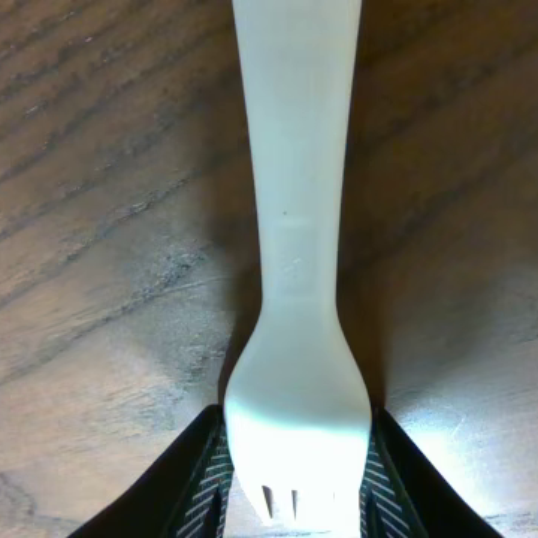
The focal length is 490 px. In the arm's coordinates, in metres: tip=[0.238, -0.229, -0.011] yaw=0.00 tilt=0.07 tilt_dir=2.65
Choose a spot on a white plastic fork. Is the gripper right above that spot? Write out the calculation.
White plastic fork: pixel (295, 396)
Where the gripper would land: (292, 445)
Error right in the image: about 0.001 m
Error up in the image: about 0.014 m
Image right, in the arm's axes = (cos(yaw), sin(yaw)) = (cos(0.00), sin(0.00)) = (1.000, 0.000)
Image up, in the arm's axes = (-sin(yaw), cos(yaw)) = (0.000, 1.000)
Move = error right * image right + error up * image up = 0.001 * (1.000, 0.000) + 0.014 * (0.000, 1.000) = (0.001, 0.014) m
Target = tip + move = (0.238, -0.229) + (0.001, 0.014) = (0.239, -0.215) m
Length of the move = sqrt(0.001^2 + 0.014^2) = 0.014 m
Lined up (within 0.02 m)? 0.014 < 0.02, so yes
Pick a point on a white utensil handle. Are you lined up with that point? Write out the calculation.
White utensil handle: pixel (295, 32)
Where the gripper would land: (292, 445)
Error right in the image: about 0.001 m
Error up in the image: about 0.073 m
Image right, in the arm's axes = (cos(yaw), sin(yaw)) = (cos(0.00), sin(0.00)) = (1.000, 0.000)
Image up, in the arm's axes = (-sin(yaw), cos(yaw)) = (0.000, 1.000)
Move = error right * image right + error up * image up = 0.001 * (1.000, 0.000) + 0.073 * (0.000, 1.000) = (0.001, 0.073) m
Target = tip + move = (0.238, -0.229) + (0.001, 0.073) = (0.239, -0.156) m
Length of the move = sqrt(0.001^2 + 0.073^2) = 0.073 m
Lined up (within 0.02 m)? 0.073 >= 0.02, so no
